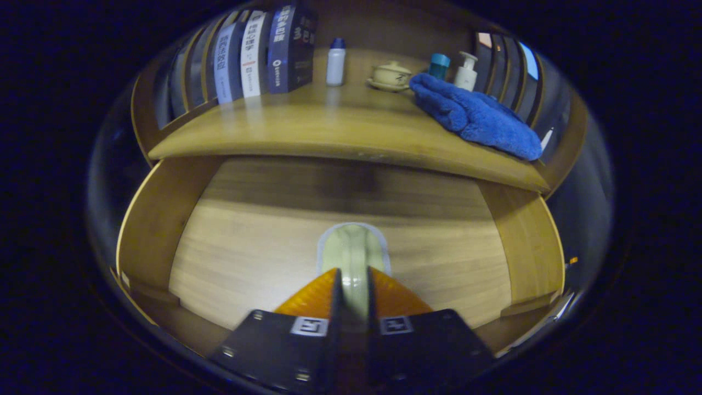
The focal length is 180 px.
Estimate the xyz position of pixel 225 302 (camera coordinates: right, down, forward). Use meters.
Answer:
(-0.146, 0.126, 0.131)

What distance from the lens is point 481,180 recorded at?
0.899 ft

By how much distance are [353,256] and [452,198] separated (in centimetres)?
20.2

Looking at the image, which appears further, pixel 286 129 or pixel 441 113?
pixel 441 113

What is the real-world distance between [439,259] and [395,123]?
18.3 centimetres

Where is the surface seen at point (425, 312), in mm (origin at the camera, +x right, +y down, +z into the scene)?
(35, 61, 68)

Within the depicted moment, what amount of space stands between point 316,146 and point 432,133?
10.9cm

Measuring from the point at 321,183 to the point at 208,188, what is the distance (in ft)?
0.655

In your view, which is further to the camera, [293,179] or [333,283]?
[293,179]

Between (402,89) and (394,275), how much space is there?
0.336 metres

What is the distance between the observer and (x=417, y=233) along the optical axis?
0.707ft

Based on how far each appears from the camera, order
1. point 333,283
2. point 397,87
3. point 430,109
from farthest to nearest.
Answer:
point 397,87
point 430,109
point 333,283

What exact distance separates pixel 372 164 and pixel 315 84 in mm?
225

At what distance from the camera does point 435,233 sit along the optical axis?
0.714 ft

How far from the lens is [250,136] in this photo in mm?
122

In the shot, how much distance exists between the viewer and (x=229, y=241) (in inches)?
7.20

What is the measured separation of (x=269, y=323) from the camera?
0.057 meters

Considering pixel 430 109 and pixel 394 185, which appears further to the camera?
pixel 394 185

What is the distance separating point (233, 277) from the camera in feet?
0.507

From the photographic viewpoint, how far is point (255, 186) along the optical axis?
9.47 inches

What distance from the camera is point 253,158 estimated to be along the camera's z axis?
278 mm

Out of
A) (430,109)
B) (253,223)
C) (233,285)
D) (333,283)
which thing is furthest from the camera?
(253,223)

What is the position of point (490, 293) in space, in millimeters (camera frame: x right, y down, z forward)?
(185, 138, 161)
